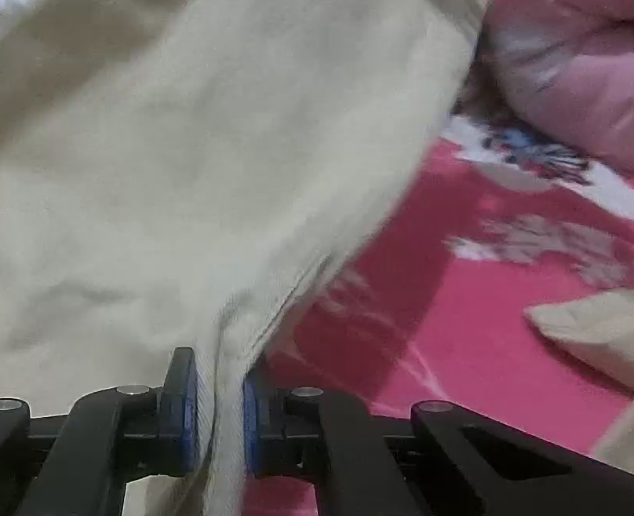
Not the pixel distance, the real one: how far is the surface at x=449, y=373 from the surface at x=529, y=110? 331 mm
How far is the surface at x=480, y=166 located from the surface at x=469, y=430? 395 mm
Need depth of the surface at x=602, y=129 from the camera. 478 mm
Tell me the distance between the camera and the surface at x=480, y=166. 461 mm
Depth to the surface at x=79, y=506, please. 66 mm
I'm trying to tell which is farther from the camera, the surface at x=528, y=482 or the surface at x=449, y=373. The surface at x=449, y=373
